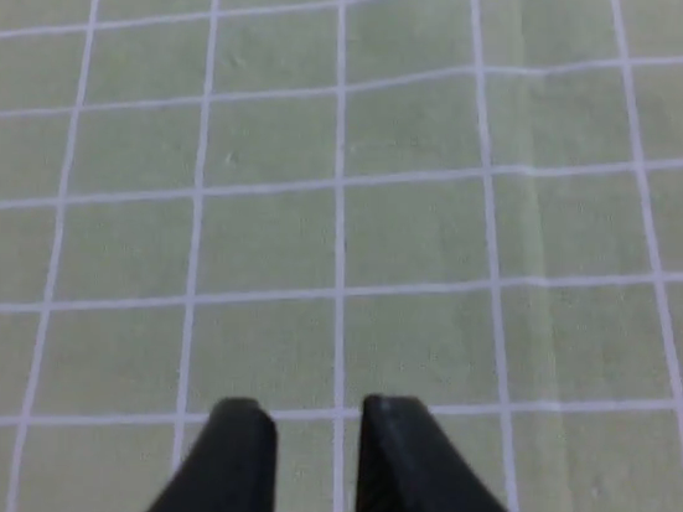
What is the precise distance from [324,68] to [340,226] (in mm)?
62

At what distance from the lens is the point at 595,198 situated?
340 mm

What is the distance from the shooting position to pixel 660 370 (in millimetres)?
313

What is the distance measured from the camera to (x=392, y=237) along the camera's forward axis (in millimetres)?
343

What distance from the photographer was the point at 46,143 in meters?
0.38

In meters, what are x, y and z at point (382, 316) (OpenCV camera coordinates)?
(0.012, 0.018, 0.331)

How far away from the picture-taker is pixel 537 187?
34.4 cm

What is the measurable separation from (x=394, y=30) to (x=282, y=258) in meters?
0.09

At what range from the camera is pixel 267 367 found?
12.95 inches

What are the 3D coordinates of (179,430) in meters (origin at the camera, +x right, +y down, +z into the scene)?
(-0.047, 0.050, 0.323)

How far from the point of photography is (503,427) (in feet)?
1.02

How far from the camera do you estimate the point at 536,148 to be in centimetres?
35.1

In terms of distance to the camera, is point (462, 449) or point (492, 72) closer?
point (462, 449)

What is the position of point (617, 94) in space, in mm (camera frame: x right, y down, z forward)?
(87, -51, 355)

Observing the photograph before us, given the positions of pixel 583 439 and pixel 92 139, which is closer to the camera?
pixel 583 439

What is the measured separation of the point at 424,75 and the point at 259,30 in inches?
2.46

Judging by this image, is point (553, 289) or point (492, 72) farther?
point (492, 72)

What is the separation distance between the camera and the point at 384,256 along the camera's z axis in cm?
34.0

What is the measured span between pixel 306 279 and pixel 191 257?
0.125 feet

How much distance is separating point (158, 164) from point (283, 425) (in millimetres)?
102
